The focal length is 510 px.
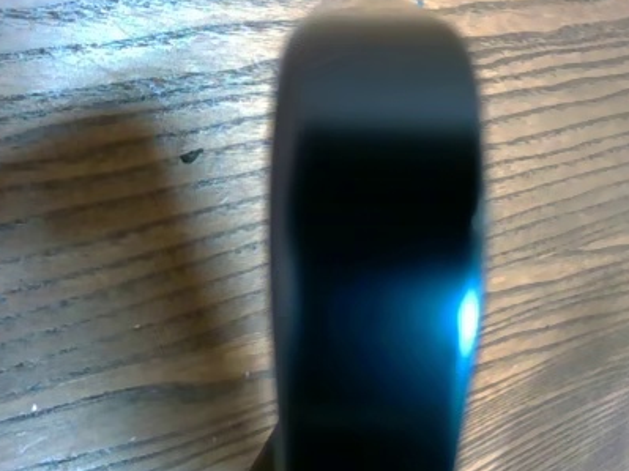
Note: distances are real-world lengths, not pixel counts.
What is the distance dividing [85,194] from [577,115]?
0.20 meters

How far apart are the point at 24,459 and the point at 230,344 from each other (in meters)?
0.06

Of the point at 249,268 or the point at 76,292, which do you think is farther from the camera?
the point at 249,268

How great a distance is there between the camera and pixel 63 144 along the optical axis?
0.12 m

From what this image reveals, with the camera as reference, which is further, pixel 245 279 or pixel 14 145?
pixel 245 279

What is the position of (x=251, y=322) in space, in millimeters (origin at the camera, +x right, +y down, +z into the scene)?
(-18, 26, 155)

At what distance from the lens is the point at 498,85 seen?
0.640 feet

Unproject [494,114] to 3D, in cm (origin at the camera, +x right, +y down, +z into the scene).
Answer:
(7.1, -4.8, 19.6)

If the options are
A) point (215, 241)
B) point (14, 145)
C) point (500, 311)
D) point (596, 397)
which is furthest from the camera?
point (596, 397)

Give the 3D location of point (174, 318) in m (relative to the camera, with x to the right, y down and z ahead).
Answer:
(-0.038, 0.023, 0.143)

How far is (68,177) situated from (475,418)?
18.0 cm

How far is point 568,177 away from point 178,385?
18.7 centimetres

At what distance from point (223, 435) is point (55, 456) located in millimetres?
44

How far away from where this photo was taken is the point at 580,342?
0.819ft

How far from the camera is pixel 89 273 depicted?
13.1 centimetres

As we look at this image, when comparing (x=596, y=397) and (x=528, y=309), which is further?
(x=596, y=397)

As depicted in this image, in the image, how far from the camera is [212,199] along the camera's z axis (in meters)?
0.14

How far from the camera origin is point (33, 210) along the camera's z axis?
123 millimetres

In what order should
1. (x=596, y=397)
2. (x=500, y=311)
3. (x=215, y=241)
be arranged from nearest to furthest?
(x=215, y=241) < (x=500, y=311) < (x=596, y=397)

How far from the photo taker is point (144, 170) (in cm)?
13.4

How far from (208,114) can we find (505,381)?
170 millimetres

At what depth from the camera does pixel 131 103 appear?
0.13 meters

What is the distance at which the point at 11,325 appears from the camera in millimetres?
124
